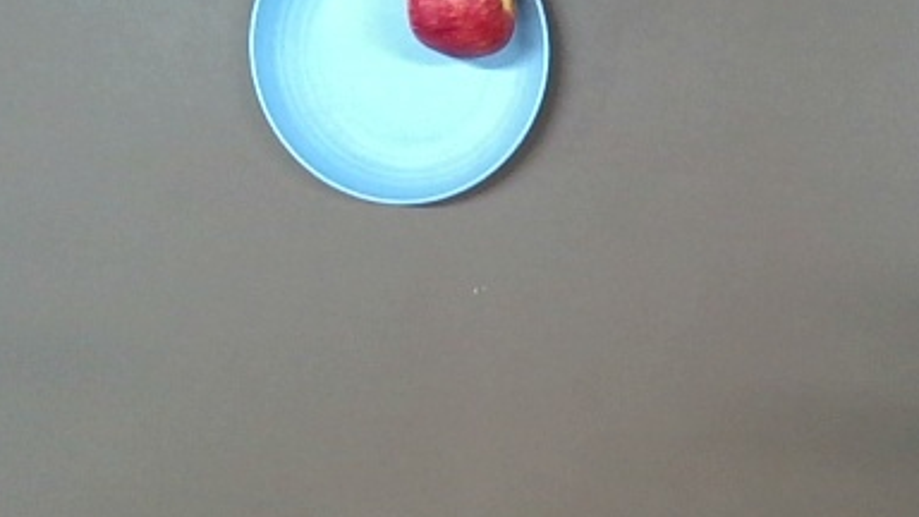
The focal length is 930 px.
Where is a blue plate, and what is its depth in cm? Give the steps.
Pixel: (403, 123)
Opposite edges: (250, 47), (549, 47)
Apparent size = 549 - 250 = 299 px
Actual size: about 20.0 cm
Distance from the camera = focal length * actual size / apparent size = 930 * 20.0 / 299 = 62.2 cm
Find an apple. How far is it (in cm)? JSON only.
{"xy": [460, 1], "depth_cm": 55.6}
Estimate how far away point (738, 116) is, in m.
0.623
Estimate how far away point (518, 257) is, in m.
0.648
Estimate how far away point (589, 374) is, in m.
0.659
